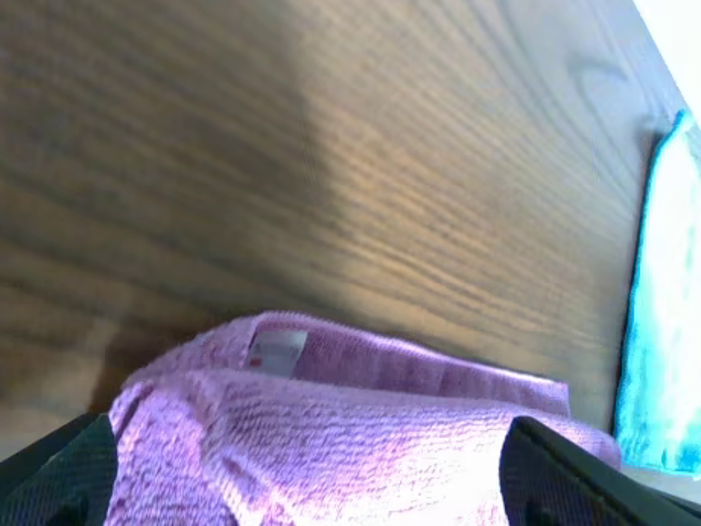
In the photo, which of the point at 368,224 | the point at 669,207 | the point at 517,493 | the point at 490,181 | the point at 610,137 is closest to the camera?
the point at 517,493

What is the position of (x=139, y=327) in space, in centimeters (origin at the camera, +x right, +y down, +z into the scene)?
(-5.5, 1.7, 12.4)

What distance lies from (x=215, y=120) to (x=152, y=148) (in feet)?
0.07

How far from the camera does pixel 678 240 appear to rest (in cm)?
51.1

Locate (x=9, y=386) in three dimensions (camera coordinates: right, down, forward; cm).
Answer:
(-7.6, 2.8, 10.3)

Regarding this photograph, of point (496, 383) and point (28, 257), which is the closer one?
point (28, 257)

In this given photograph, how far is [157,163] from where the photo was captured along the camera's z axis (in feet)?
0.41

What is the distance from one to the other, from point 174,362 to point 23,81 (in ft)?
0.24

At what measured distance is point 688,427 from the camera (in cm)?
55.6

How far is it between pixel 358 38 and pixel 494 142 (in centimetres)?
10.4

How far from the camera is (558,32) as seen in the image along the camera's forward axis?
0.31 meters

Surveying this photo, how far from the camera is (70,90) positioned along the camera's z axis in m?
0.11

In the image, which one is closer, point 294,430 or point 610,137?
point 294,430

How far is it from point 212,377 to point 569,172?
0.28m

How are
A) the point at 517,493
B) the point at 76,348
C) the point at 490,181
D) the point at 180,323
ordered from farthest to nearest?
the point at 490,181 > the point at 180,323 > the point at 76,348 > the point at 517,493

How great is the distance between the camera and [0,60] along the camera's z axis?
9.9 centimetres

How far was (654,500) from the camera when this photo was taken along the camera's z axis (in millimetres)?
66

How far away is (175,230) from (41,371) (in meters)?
0.05

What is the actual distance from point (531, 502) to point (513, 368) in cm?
20.4

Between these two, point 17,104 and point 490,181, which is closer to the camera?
point 17,104

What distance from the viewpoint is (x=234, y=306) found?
0.479 feet

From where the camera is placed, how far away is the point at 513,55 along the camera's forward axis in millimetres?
266

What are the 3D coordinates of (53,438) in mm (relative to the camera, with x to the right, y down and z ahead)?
(-48, 29, 76)
